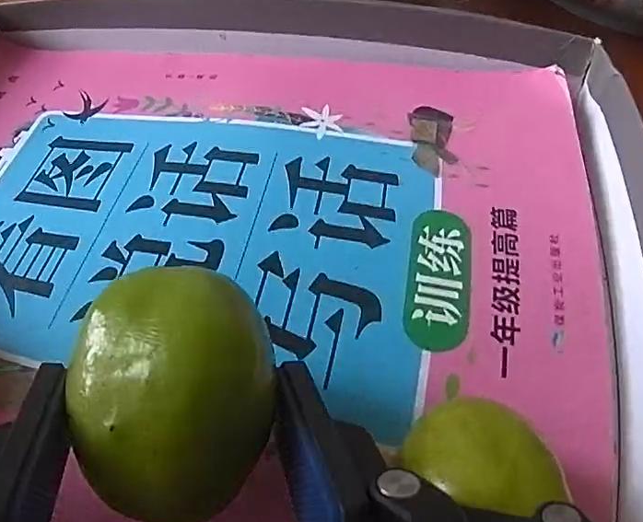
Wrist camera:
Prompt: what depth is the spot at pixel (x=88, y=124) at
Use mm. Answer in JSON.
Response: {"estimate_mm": 215}

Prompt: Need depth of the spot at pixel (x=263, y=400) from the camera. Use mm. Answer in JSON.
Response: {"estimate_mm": 104}

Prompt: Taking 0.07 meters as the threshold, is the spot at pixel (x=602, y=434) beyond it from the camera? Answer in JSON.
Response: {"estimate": true}

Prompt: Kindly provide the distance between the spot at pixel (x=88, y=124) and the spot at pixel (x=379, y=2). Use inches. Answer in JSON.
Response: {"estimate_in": 5.3}

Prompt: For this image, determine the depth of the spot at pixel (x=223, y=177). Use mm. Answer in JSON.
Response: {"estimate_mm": 194}

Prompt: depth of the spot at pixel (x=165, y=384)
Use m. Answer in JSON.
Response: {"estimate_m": 0.093}

